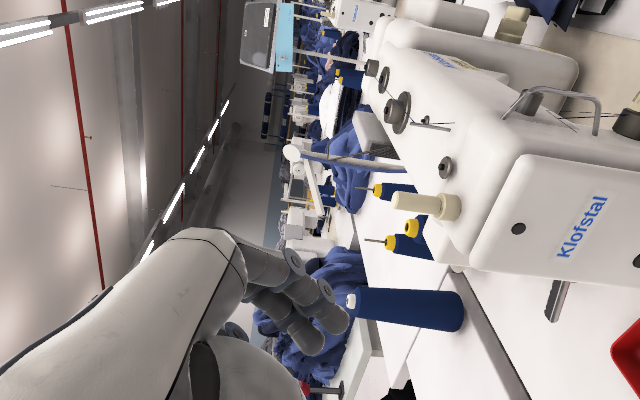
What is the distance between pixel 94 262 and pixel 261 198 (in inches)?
233.74

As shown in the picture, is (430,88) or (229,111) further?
(229,111)

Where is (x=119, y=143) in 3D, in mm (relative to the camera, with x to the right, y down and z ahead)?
(-2846, -802, 5403)

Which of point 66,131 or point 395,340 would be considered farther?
point 66,131

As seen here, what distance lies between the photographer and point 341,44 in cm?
207.0

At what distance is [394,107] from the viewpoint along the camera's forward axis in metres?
0.359

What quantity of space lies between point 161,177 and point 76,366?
8.275 metres

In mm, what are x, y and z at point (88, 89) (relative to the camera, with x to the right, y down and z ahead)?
(-2638, -1259, 4338)

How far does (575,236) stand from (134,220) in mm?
6731

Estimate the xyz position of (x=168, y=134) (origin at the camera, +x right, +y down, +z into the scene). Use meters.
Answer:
(-3.097, -1.339, 7.780)

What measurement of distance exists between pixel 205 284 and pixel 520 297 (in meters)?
0.534

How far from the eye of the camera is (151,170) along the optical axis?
22.970ft

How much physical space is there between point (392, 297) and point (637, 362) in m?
0.342

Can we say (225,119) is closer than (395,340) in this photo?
No

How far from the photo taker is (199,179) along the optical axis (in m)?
11.082

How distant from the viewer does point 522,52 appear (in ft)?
1.482

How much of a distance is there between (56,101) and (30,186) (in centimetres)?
88.0

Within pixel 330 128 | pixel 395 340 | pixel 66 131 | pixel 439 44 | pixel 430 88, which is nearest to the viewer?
pixel 430 88

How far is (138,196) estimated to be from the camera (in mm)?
5933

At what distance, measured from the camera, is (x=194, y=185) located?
9.886 metres

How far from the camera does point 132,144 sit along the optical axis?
548.7 cm

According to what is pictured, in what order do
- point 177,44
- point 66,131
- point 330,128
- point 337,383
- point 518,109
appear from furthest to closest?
point 177,44, point 66,131, point 330,128, point 337,383, point 518,109

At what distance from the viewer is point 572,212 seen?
0.684ft
